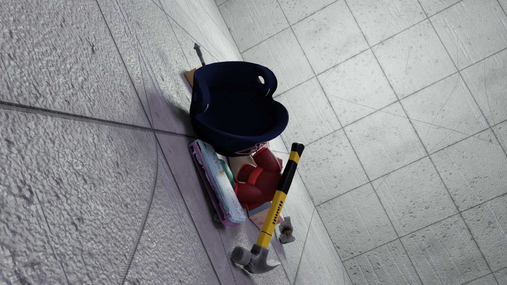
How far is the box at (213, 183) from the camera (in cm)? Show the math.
Opposite edges: (196, 139), (236, 226)
Actual size across the line of sight: about 21.4 cm
Size in the image = sqrt((236 - 196)^2 + (226 - 139)^2) = 96 px
Focal length: about 360 px
Depth = focal length * actual size / size in the image = 360 * 21.4 / 96 = 80.2 cm
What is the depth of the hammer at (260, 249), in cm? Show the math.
Opposite edges: (304, 145), (236, 264)
Actual size across the line of sight: about 31.9 cm
Size in the image = sqrt((304 - 236)^2 + (264 - 145)^2) = 137 px
Depth = focal length * actual size / size in the image = 360 * 31.9 / 137 = 83.8 cm
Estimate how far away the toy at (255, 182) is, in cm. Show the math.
Opposite edges: (238, 199), (281, 159)
Actual size across the line of sight: about 15.5 cm
Size in the image = sqrt((281 - 238)^2 + (199 - 159)^2) = 59 px
Depth = focal length * actual size / size in the image = 360 * 15.5 / 59 = 94.6 cm
